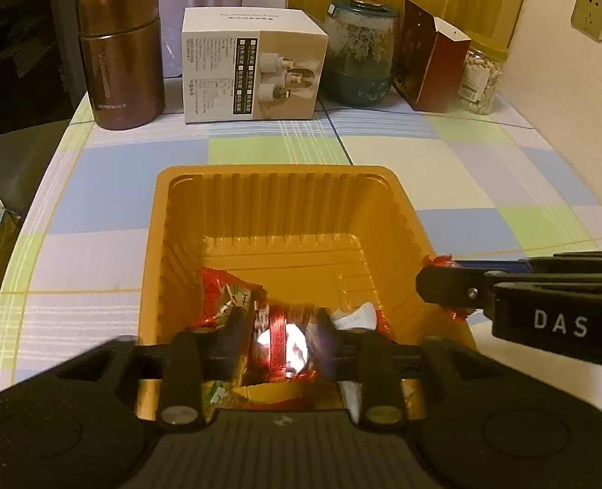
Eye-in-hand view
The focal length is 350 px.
Is it the dark red carton at column 429, row 58 or the white box at column 252, row 67 that's farther from the camera?
The dark red carton
Is it the spot at pixel column 65, row 224 or the black box at column 11, row 36 that's farther from the camera?
The black box at column 11, row 36
Is it the brown canister at column 120, row 55 or the spot at pixel column 115, row 120 that's farther from the camera?
The spot at pixel column 115, row 120
Is it the orange plastic tray at column 277, row 219 or the spot at pixel column 120, row 277 that's farther from the camera?
The orange plastic tray at column 277, row 219
Is it the spot at pixel column 137, row 201 or the spot at pixel column 390, row 329 that's farther from the camera?
The spot at pixel column 137, row 201
farther from camera: the spot at pixel column 134, row 359 or the spot at pixel column 567, row 134?
The spot at pixel column 567, row 134
Measure how far the white box at column 252, row 67 and the black box at column 11, row 36 are from each other. Report lengths in inches. A rough figure will do.
20 inches
What is the true 3D distance from the dark red carton at column 429, row 58 to the orange plastic tray at column 277, row 219? Report lengths in inches. A rough figure will do.
14 inches
